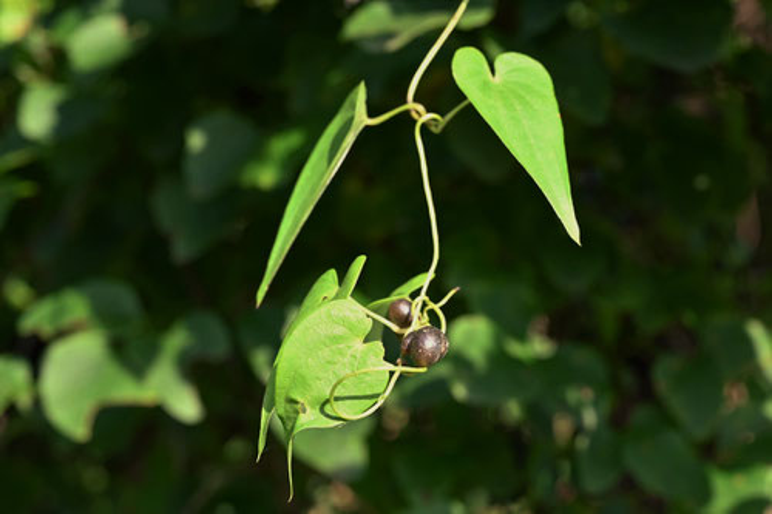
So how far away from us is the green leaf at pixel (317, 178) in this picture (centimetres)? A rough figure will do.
49

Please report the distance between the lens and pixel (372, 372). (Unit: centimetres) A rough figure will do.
45

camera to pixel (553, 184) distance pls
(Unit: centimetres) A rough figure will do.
45

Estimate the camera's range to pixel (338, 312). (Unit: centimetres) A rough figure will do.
45

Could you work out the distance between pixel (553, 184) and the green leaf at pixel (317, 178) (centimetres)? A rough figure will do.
8

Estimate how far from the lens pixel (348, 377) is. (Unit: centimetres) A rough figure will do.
45

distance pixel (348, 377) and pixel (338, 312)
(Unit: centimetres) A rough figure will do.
2

